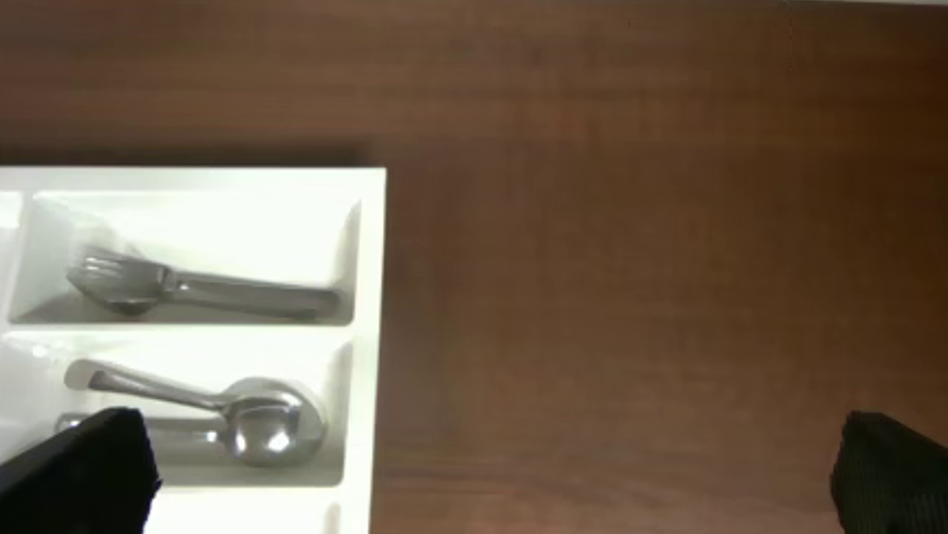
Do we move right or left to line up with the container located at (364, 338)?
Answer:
Left for the container located at (364, 338).
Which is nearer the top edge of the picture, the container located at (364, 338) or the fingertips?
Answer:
The container located at (364, 338) is closer to the top edge than the fingertips.
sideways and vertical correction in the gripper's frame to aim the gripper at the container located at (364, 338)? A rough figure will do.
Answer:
Move the gripper 8cm left and 22cm down.
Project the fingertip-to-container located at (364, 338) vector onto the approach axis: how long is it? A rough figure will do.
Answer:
Estimated 32cm.
